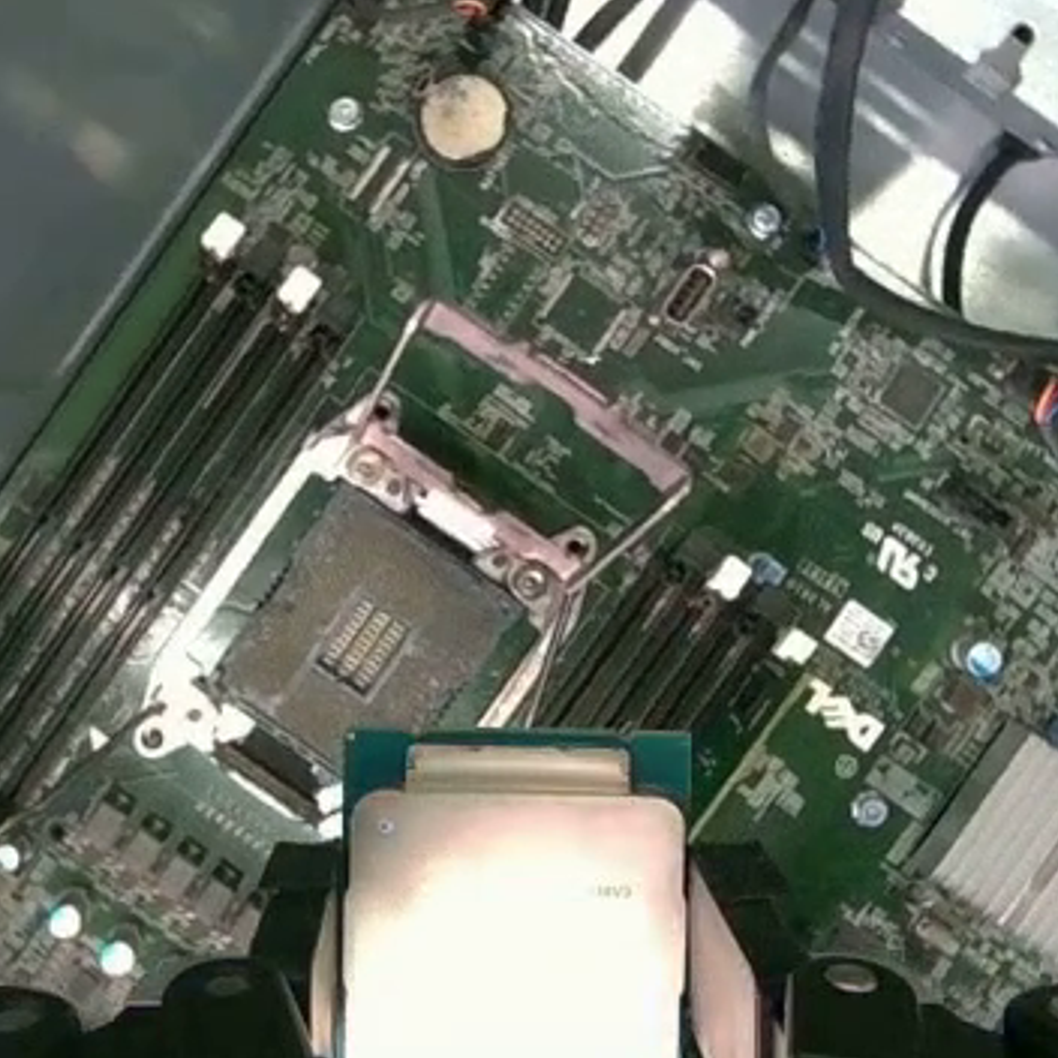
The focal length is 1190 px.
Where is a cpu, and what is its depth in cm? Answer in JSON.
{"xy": [503, 951], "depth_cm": 14.7}
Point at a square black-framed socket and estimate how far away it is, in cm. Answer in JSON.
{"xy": [368, 614], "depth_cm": 27.9}
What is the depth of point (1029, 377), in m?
0.280
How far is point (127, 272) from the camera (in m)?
0.273
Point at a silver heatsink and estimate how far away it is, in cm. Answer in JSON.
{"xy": [1038, 840], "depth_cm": 27.0}
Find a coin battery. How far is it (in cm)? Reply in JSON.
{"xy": [461, 115], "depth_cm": 27.4}
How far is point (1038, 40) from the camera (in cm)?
19.8
